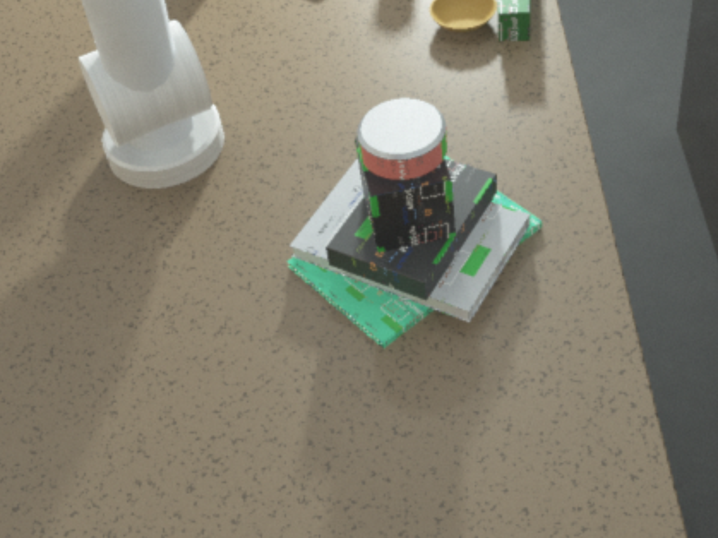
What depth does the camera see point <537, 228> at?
121.3 cm

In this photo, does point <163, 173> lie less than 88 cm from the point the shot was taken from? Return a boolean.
false

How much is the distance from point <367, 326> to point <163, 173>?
32.5 cm

